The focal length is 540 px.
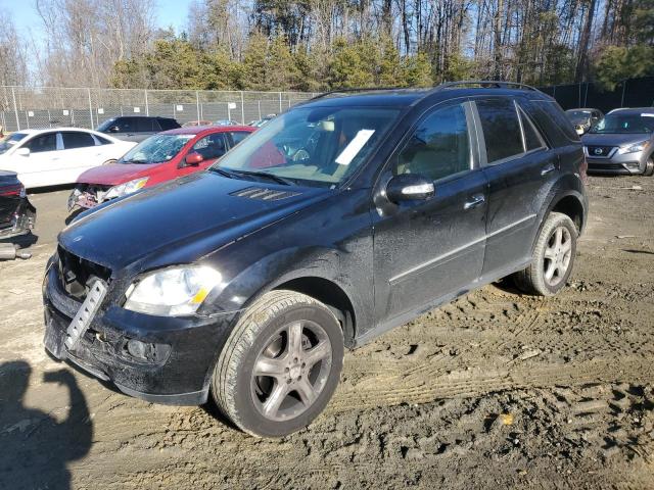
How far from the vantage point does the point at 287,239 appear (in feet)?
9.28

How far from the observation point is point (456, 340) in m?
4.12

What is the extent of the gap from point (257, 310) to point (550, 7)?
189 ft

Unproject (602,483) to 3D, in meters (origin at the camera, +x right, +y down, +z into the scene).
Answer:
(1.30, 1.13, 2.55)

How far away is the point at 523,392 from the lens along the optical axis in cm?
335

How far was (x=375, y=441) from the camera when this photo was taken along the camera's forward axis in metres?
2.92

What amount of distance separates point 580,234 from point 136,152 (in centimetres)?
702

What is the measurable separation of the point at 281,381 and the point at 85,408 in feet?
4.36

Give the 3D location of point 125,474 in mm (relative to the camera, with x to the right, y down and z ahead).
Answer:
(-1013, 1151, 2713)

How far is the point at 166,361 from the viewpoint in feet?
8.36

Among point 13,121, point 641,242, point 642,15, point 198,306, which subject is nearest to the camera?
point 198,306

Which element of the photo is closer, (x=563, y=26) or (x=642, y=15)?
(x=642, y=15)

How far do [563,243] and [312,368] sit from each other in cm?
298

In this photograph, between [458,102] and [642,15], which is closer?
[458,102]

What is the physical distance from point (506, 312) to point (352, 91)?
2301mm

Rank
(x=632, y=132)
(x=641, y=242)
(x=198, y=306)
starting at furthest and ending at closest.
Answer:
1. (x=632, y=132)
2. (x=641, y=242)
3. (x=198, y=306)

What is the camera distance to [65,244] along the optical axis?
3133 millimetres

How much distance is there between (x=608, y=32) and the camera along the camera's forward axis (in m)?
47.5

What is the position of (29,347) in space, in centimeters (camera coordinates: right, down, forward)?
(-225, 78, 408)

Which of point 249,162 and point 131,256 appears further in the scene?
point 249,162

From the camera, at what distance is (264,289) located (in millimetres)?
2693

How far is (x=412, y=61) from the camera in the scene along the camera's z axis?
1800 inches

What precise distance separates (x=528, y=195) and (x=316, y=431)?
252cm
